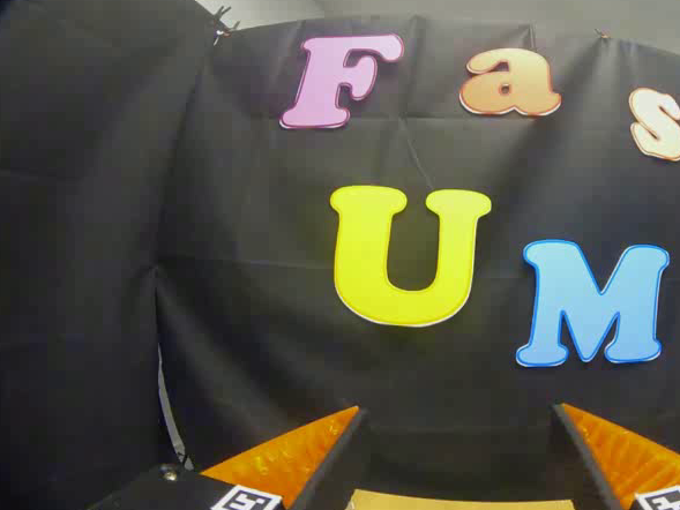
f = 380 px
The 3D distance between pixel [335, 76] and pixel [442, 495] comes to 1.151 m.
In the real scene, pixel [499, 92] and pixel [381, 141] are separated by 0.307 m, point to point.
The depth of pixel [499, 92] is 0.745 m.
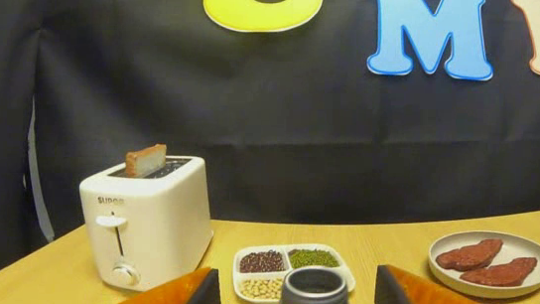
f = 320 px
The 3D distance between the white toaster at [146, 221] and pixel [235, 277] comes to 0.139 m.
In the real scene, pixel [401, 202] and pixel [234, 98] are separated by 0.444 m, point to point.
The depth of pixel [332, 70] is 0.652 m.
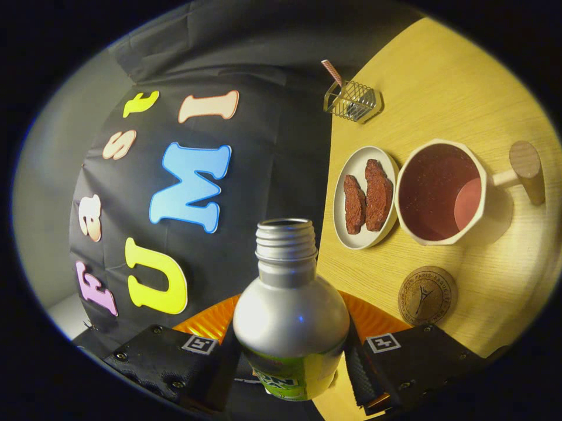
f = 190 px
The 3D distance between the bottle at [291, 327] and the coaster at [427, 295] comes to 0.184 m.
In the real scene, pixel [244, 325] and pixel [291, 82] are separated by 0.990 m, point to point.
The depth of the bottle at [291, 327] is 0.075 m.
